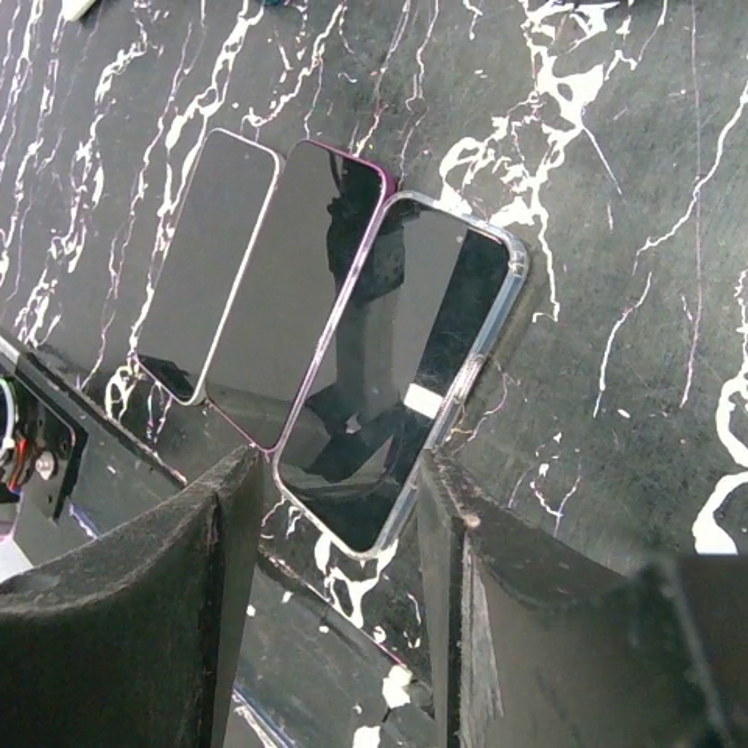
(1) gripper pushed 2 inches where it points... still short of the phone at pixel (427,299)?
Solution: Yes.
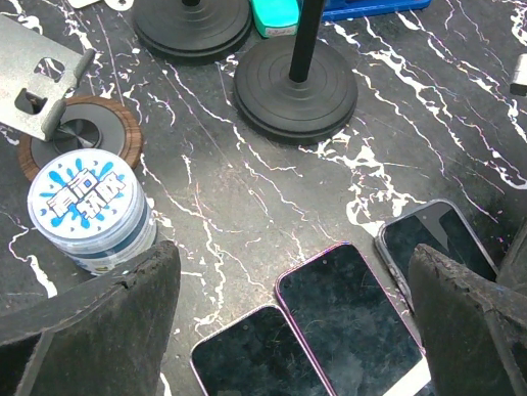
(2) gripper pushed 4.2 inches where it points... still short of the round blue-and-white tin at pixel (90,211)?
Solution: No.
